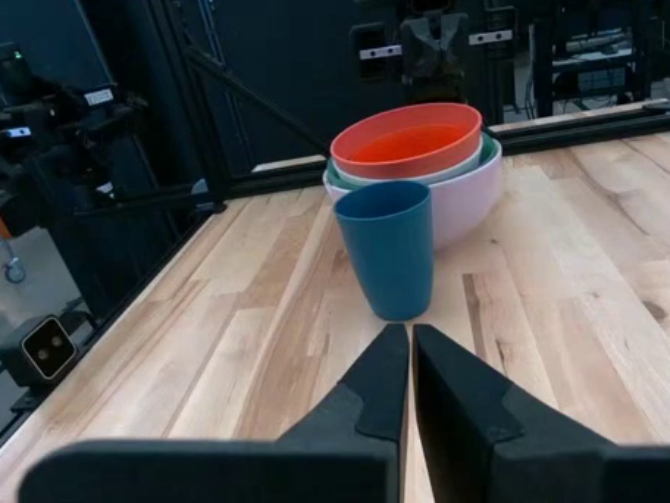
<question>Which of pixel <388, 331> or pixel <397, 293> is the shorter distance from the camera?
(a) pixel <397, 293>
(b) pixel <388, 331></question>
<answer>b</answer>
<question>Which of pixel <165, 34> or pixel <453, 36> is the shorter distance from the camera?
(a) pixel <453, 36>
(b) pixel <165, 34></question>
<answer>a</answer>
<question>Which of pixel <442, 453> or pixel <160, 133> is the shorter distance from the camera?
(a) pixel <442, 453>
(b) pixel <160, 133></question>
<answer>a</answer>
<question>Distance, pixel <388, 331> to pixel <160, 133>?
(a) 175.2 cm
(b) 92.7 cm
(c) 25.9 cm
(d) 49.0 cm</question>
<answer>a</answer>
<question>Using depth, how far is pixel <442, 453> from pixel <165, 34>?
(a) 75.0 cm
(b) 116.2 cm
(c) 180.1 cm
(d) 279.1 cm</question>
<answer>a</answer>
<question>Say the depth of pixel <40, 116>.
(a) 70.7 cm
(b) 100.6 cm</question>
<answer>a</answer>
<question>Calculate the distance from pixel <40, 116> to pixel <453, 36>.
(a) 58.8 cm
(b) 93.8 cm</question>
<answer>a</answer>
